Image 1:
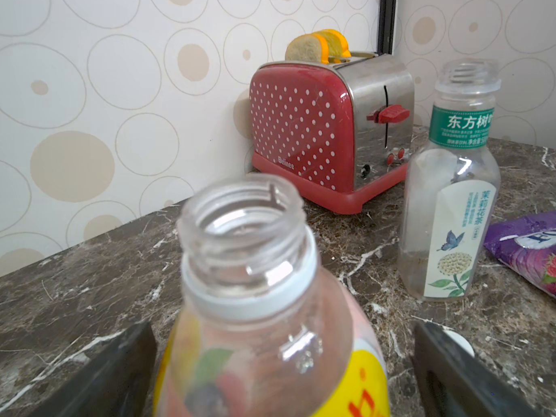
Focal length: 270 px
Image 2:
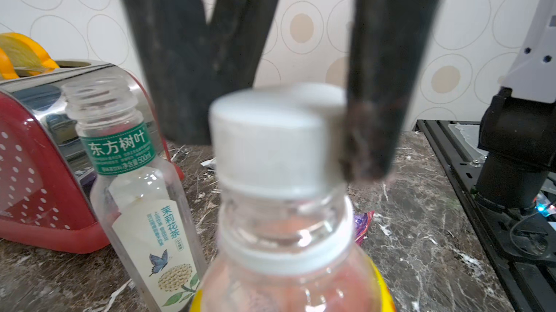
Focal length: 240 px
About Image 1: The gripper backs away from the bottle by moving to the left.
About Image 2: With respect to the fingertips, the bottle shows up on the left side of the frame.
